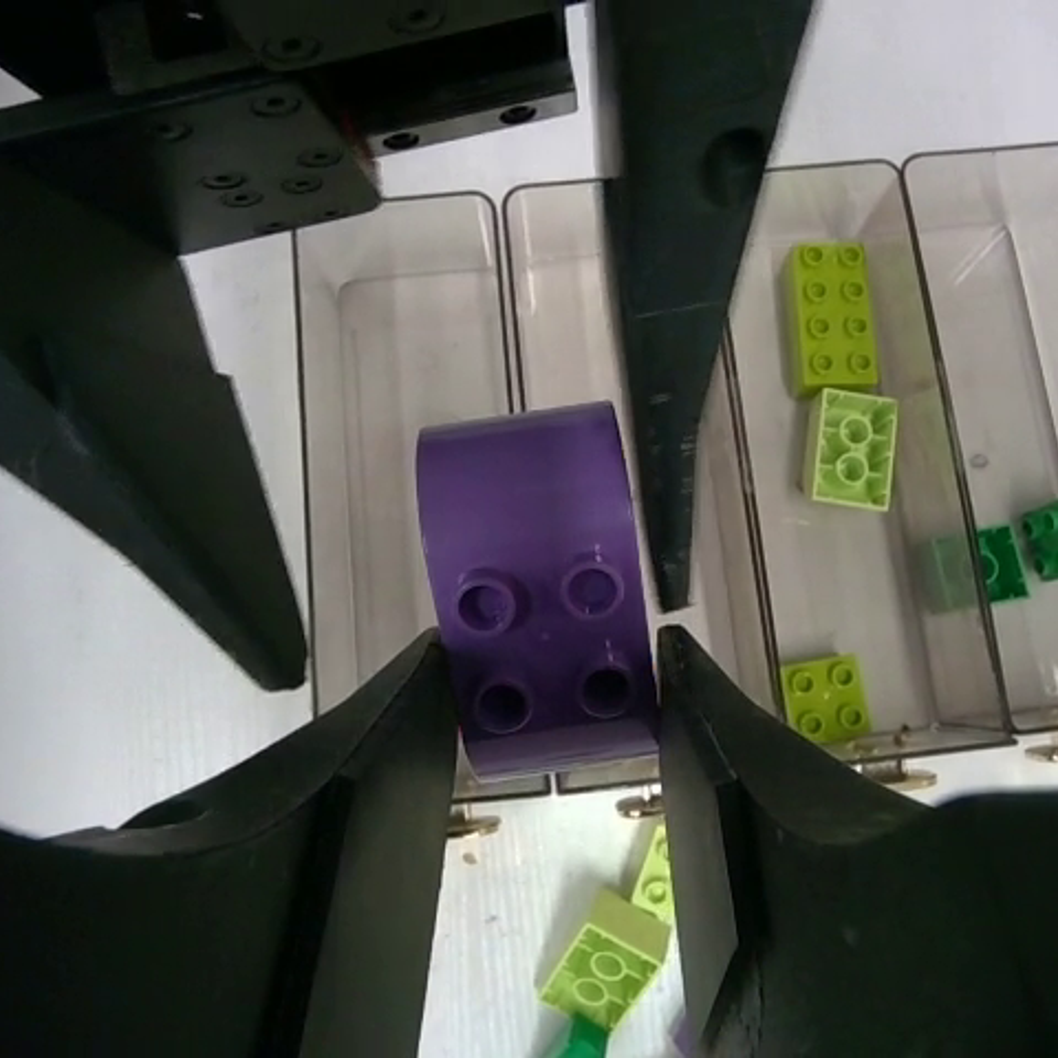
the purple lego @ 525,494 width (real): 1.2 in.
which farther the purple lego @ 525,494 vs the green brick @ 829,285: The green brick.
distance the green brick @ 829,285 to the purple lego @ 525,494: 11.0 in.
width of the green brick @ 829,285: 1.3 in.
